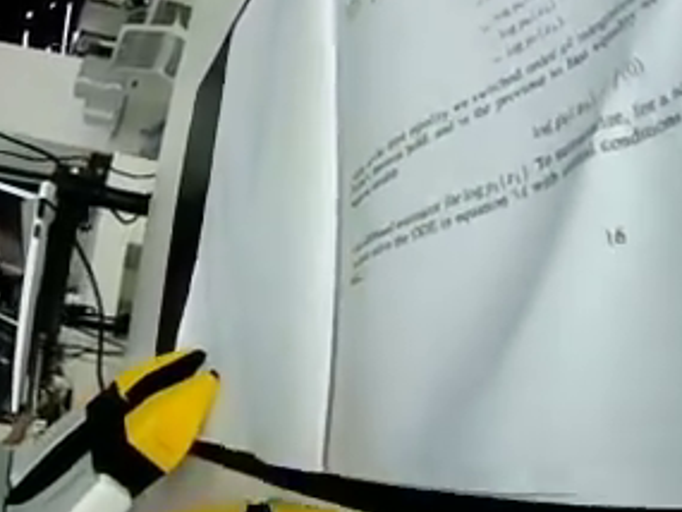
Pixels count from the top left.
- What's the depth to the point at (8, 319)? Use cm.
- 122.6 cm
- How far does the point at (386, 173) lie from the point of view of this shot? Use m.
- 0.118 m
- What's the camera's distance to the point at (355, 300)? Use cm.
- 11.9 cm
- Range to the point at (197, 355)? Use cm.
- 24.7 cm
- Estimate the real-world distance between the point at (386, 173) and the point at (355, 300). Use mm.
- 31 mm
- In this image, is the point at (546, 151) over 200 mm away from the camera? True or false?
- false
